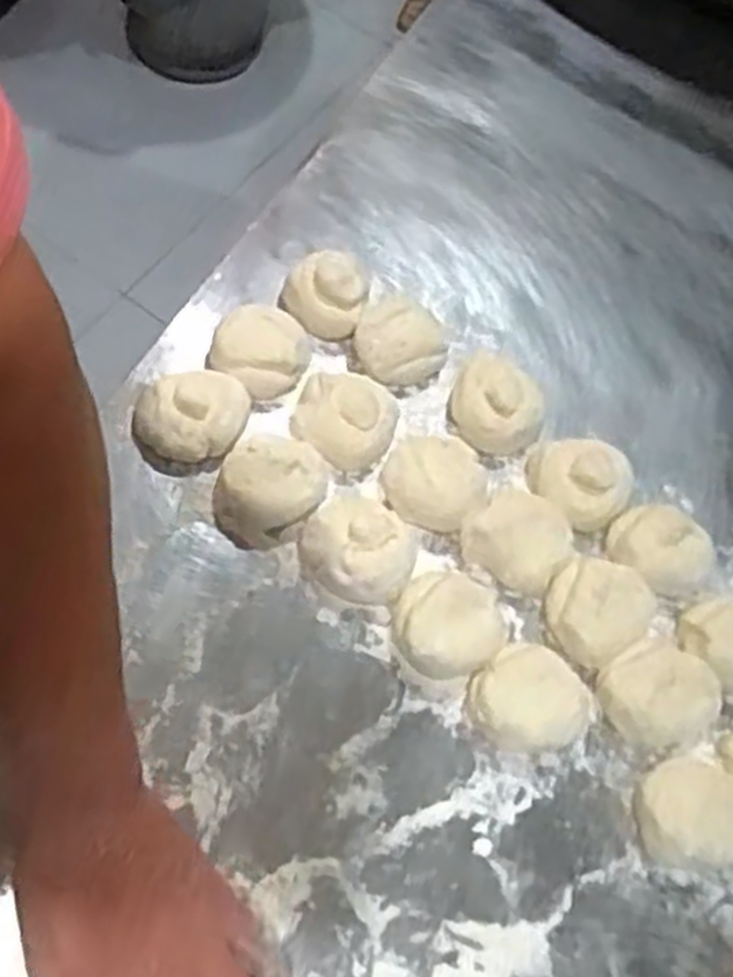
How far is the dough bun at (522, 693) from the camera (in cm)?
50.9
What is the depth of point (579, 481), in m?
0.55
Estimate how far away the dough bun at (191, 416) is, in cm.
56.3
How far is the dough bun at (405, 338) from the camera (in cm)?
58.8
